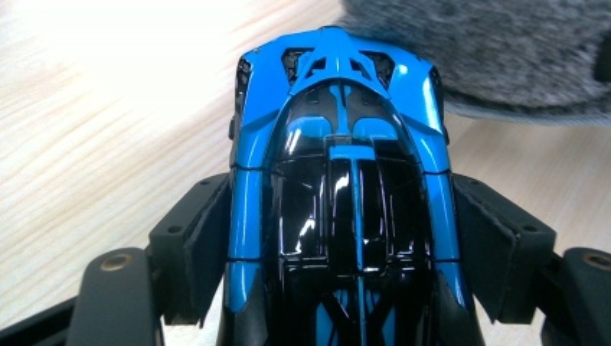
Which is farther out, the point at (470, 150) or the point at (245, 323)?
Answer:
The point at (470, 150)
By what amount is the point at (107, 39) deeper than the point at (402, 82)?
Answer:
Around 11.5 cm
does the point at (234, 304) sit further than 4 cm away from the lens
Reply YES or NO.
Answer:
YES
Say which is nearer to the lens: the point at (19, 212) or the point at (414, 71).
Answer:
The point at (414, 71)
I need the actual distance from the point at (402, 82) to the point at (234, 304), not the on-screen one.
Answer:
Around 7.5 cm
What's the distance between the point at (19, 212) and the point at (107, 39)?
Answer:
Around 12.3 cm
